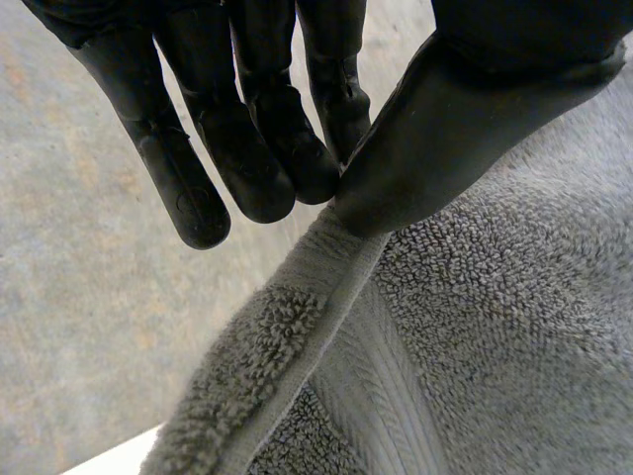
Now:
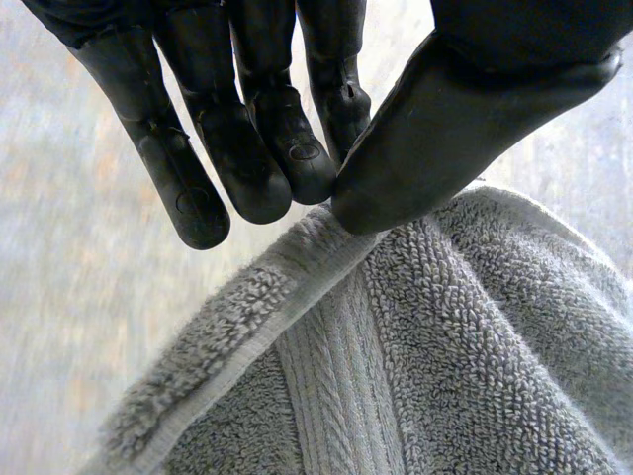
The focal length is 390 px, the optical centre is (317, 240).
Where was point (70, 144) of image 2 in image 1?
[53, 163]
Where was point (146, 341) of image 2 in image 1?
[175, 289]
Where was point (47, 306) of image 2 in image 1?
[94, 286]
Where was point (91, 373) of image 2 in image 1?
[145, 322]
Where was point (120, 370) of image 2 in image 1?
[164, 314]
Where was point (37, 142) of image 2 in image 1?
[28, 170]
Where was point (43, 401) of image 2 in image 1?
[121, 349]
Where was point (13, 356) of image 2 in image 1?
[88, 326]
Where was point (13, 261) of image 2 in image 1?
[56, 264]
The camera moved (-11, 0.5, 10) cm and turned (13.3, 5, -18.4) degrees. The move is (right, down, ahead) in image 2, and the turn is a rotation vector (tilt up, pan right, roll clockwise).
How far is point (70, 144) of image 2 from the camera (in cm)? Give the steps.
Same point in image 1: (53, 163)
Lens distortion: small
With the camera's turn undone = (53, 163) rotated by (-13.3, -5, 18.4) degrees = (39, 165)
Disparity in x = 39 − 70 = -31 px
Pixels from centre = 39 − 317 = -278 px
Depth = (focal length × move right − pixels from centre × move ahead) ÷ disparity = (390 × (-11) − (-278) × 10) ÷ (-31) = (-4290 − (-2780)) ÷ (-31) = -1510 ÷ (-31) = 48.7 cm
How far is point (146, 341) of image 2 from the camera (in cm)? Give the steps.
Same point in image 1: (175, 289)
Lens distortion: small
With the camera's turn undone = (175, 289) rotated by (-13.3, -5, 18.4) degrees = (104, 329)
Disparity in x = 104 − 146 = -42 px
Pixels from centre = 104 − 317 = -213 px
Depth = (focal length × move right − pixels from centre × move ahead) ÷ disparity = (390 × (-11) − (-213) × 10) ÷ (-42) = (-4290 − (-2130)) ÷ (-42) = -2160 ÷ (-42) = 51.4 cm
